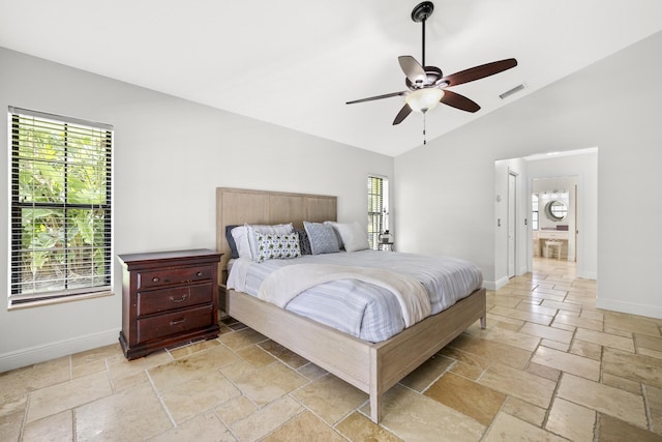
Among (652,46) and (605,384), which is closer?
(605,384)

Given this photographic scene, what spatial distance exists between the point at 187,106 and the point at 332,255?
2.39 meters

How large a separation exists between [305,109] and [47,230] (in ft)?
9.62

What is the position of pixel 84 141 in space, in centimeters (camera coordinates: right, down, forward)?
(-228, -74, 266)

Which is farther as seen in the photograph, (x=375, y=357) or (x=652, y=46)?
(x=652, y=46)

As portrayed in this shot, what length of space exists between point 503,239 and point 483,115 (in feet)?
7.07

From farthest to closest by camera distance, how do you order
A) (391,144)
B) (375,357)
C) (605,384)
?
(391,144), (605,384), (375,357)

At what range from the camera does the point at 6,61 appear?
90.3 inches

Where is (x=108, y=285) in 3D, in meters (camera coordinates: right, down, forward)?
(-2.17, 0.62, 2.80)

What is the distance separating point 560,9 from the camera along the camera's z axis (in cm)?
275

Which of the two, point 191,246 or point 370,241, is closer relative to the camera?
point 191,246

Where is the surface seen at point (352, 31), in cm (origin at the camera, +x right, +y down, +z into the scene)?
(19, -169, 258)

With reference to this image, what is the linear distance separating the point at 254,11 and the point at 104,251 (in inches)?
99.7

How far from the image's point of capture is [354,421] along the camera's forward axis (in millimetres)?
1744

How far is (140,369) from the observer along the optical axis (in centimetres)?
234

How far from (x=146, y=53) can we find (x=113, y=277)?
2.09 meters

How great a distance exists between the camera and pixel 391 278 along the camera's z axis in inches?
82.8

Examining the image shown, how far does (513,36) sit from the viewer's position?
3.01 m

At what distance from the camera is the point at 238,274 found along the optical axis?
3.09 metres

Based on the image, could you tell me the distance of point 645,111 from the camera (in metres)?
3.52

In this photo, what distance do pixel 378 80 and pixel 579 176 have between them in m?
5.18

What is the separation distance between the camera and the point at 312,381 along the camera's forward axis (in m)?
2.18

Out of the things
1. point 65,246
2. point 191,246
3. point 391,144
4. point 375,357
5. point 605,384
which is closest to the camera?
point 375,357
